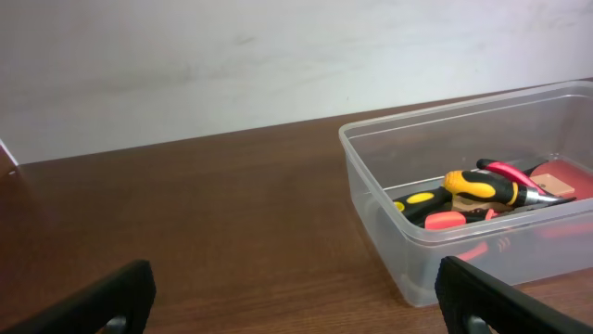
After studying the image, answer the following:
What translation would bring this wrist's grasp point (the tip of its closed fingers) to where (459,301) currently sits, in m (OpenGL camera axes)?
(0.046, -0.003, 0.012)

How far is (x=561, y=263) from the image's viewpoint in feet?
0.816

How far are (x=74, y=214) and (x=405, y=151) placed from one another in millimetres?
482

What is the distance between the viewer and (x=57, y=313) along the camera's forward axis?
0.201 feet

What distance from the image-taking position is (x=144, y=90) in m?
0.580

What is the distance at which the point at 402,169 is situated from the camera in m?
0.382

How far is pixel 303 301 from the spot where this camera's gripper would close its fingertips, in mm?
201

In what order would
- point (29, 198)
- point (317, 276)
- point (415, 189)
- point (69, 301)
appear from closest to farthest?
point (69, 301) < point (317, 276) < point (415, 189) < point (29, 198)

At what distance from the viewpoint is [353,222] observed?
355 millimetres

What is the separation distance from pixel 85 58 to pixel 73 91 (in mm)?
74

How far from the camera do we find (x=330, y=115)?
0.631m

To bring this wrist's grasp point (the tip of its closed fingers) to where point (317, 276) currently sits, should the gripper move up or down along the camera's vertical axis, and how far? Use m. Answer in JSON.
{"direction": "down", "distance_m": 0.073}

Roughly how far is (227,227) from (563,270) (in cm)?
34.0

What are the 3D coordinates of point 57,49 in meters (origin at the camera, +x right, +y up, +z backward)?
(-0.430, 0.212, -0.534)

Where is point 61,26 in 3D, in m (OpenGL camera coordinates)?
(-0.408, 0.245, -0.515)

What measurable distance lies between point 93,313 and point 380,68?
602 mm

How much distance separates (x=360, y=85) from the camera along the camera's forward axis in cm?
60.1

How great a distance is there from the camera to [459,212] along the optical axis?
30.6cm

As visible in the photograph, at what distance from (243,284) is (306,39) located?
17.16 inches

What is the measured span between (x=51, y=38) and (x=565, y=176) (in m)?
0.813

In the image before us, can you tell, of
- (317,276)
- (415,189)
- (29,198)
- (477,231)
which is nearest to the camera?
(477,231)

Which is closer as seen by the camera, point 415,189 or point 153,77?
point 415,189

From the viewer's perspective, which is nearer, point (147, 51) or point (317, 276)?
point (317, 276)

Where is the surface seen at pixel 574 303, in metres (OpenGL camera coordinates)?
(0.224, -0.110, -0.242)

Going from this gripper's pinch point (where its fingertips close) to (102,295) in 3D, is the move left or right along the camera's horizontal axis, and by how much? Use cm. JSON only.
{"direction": "left", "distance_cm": 4.6}

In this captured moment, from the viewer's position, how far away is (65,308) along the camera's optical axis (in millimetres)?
63
